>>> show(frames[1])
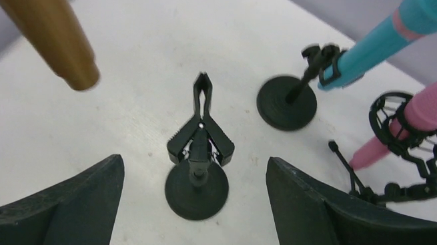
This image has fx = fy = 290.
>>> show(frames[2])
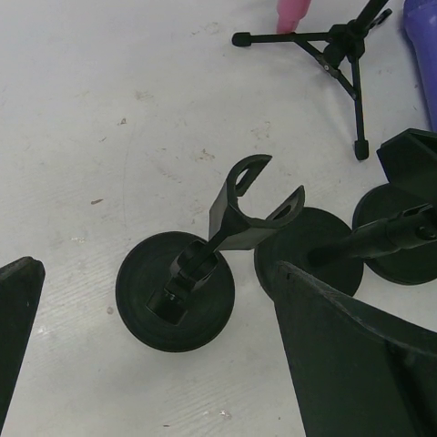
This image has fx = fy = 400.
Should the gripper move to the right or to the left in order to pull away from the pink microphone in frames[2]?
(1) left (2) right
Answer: (1) left
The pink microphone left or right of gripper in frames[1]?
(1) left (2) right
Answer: (2) right
